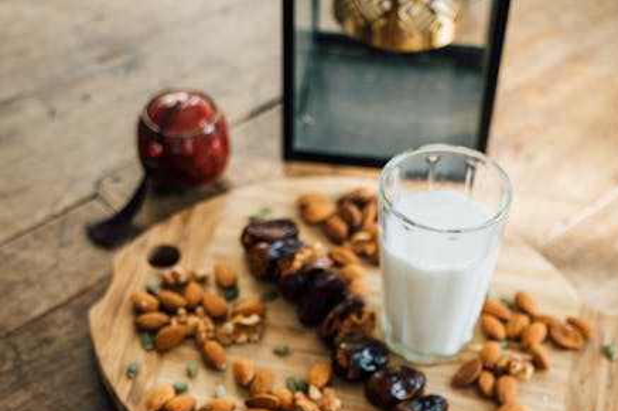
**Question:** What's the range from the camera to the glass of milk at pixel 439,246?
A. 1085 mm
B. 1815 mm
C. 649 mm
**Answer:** A

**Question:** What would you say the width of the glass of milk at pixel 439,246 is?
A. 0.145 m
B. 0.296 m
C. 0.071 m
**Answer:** C

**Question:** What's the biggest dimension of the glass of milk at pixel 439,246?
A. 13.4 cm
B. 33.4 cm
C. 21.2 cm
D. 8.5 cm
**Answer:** A

